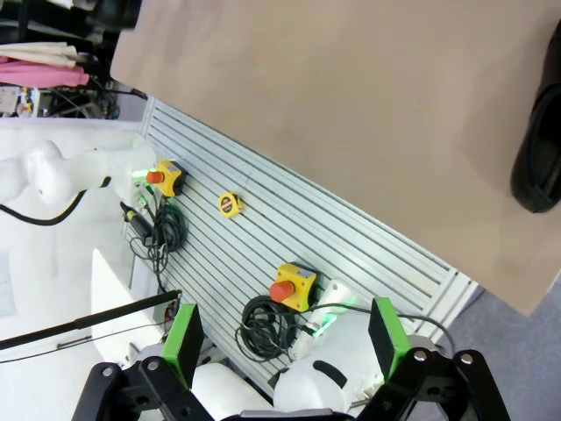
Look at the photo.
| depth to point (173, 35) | 0.653 meters. |
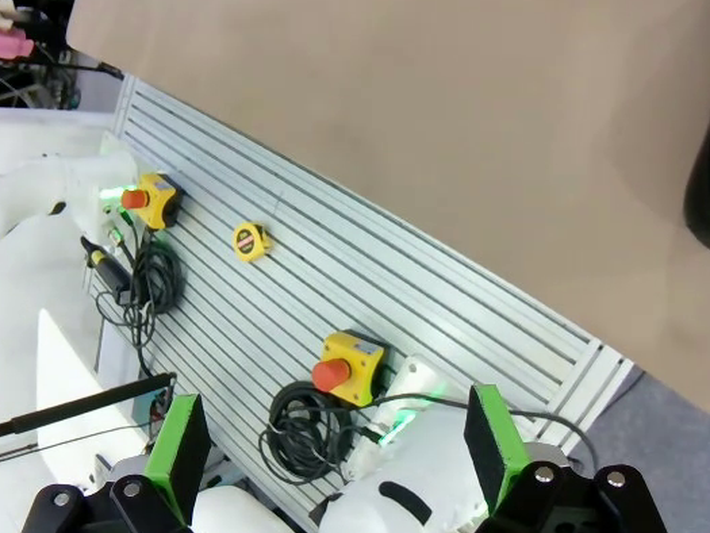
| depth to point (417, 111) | 0.452 meters. |
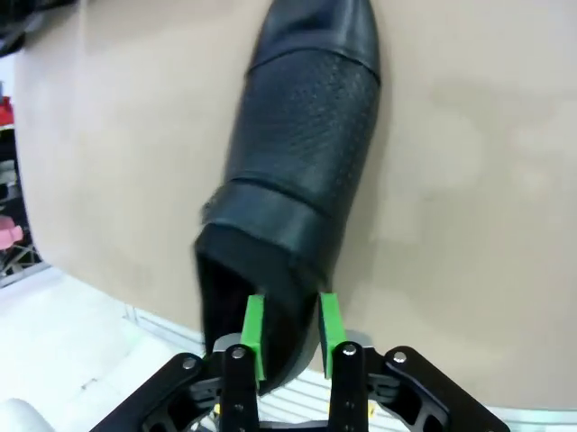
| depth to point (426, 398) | 0.082 meters. |
